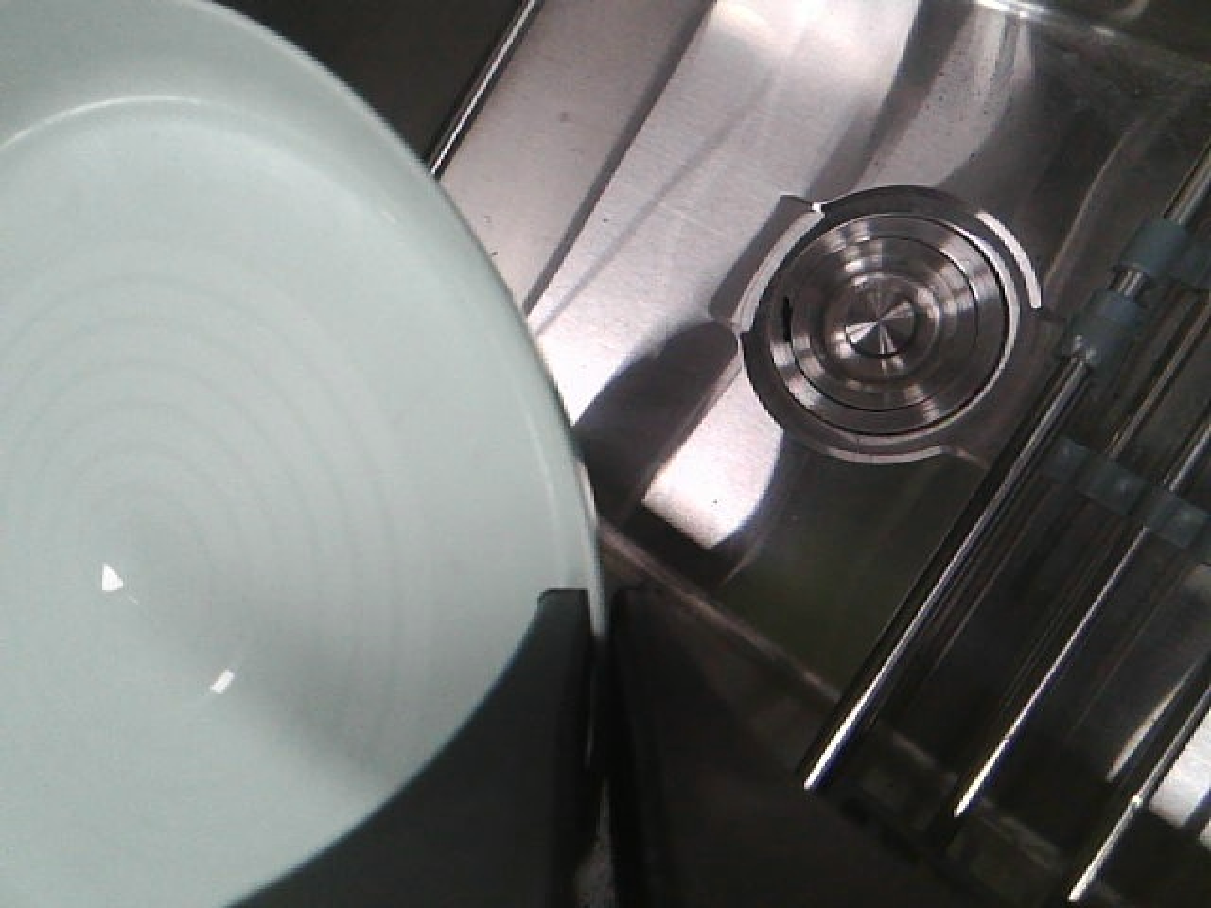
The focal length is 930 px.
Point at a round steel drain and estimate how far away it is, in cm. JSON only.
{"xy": [884, 322], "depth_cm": 43.8}
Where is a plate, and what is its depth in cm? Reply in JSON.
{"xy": [292, 492], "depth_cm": 14.8}
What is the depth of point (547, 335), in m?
0.510
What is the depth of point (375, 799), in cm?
14.2
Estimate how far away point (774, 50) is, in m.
0.486
